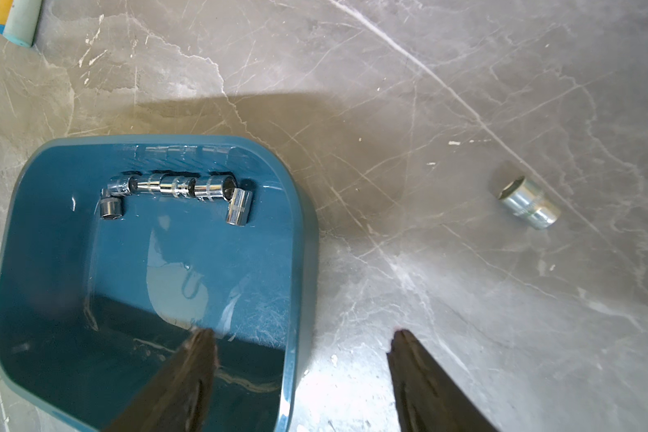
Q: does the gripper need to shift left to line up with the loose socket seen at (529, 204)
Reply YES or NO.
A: NO.
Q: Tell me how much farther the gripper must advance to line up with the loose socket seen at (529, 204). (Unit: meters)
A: 0.063
